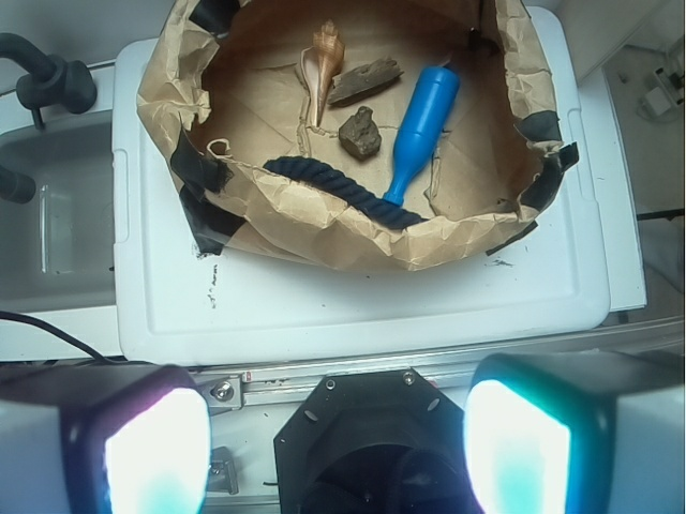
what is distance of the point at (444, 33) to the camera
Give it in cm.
31.9 centimetres

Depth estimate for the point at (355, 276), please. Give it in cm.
32.4 centimetres

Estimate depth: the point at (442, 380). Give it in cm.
31.6 centimetres

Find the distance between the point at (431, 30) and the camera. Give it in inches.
12.6 inches

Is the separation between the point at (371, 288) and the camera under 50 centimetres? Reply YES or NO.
YES

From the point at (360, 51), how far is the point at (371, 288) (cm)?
22.3 centimetres

